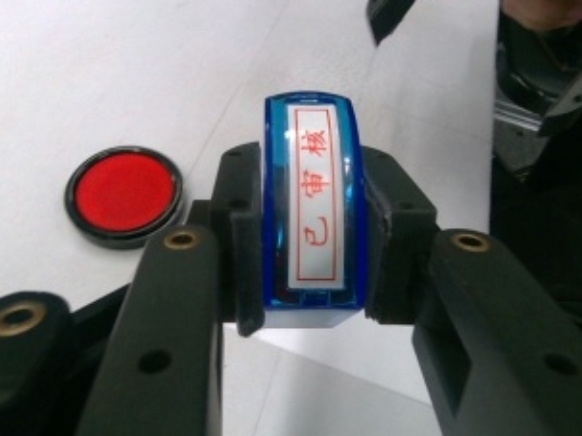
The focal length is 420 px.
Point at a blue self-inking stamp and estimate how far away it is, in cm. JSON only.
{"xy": [315, 233], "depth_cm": 9.6}
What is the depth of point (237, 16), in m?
0.368
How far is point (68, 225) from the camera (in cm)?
24.5
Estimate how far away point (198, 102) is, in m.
0.308
